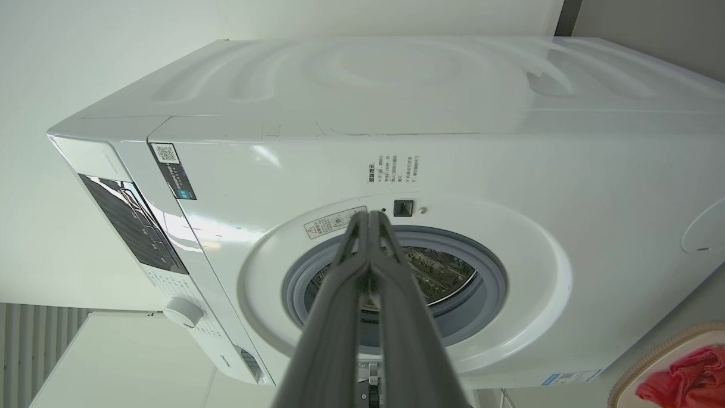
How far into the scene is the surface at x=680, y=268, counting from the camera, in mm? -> 374 mm
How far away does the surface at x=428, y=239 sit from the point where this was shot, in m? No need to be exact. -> 0.36 m
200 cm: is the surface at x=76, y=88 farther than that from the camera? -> No
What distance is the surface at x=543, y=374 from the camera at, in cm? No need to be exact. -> 59 cm
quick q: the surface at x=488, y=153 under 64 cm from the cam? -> Yes
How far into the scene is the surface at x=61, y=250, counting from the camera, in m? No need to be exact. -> 1.11 m
